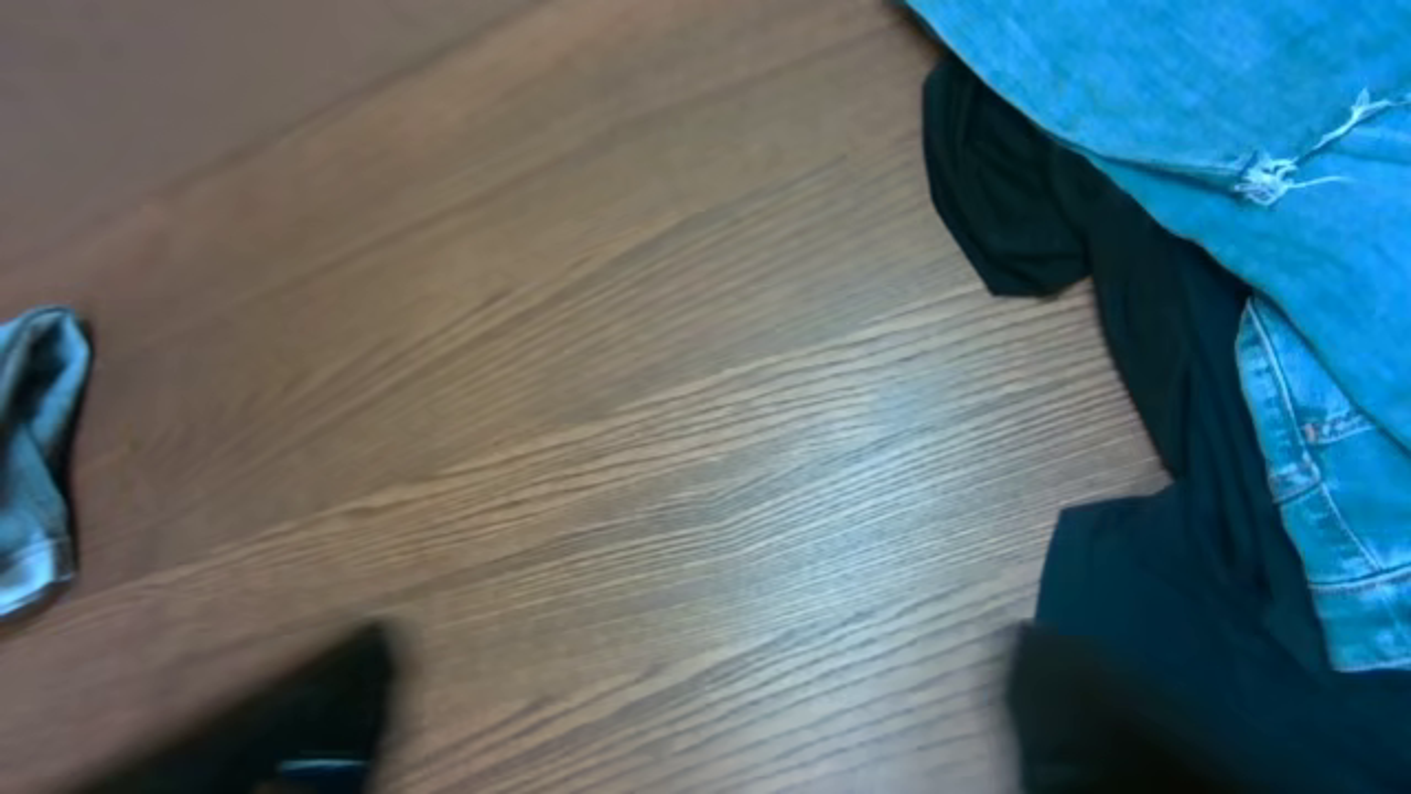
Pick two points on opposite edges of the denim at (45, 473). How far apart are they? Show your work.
Actual span ≈ 24.9 cm
Endpoints: (45, 309), (45, 594)
Span in pixels = 594 - 309 = 285 px
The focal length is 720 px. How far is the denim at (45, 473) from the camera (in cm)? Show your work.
Distance from the camera = focal length · actual span / span in pixels = 720 · 24.9 / 285 = 62.9 cm
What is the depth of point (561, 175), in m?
0.549
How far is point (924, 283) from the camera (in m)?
0.440
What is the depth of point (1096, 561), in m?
0.364
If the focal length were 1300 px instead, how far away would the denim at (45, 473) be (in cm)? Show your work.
Distance from the camera = focal length · actual span / span in pixels = 1300 · 24.9 / 285 = 113.6 cm
